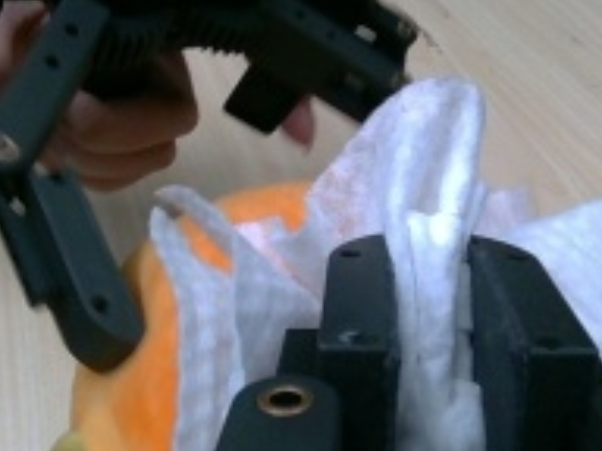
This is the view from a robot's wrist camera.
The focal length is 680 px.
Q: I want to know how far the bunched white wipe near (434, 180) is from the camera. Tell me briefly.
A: Depth: 12.4 centimetres.
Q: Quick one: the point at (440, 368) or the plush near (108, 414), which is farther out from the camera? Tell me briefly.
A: The plush near (108, 414), I'd say.
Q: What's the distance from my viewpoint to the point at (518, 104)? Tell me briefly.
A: Approximately 34.4 centimetres.
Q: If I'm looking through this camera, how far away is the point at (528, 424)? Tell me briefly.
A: 7.0 centimetres from the camera.
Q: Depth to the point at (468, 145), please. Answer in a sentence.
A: The camera is 13.1 centimetres from the point at (468, 145).
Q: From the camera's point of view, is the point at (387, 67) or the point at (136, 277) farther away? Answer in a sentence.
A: The farther one is the point at (387, 67).
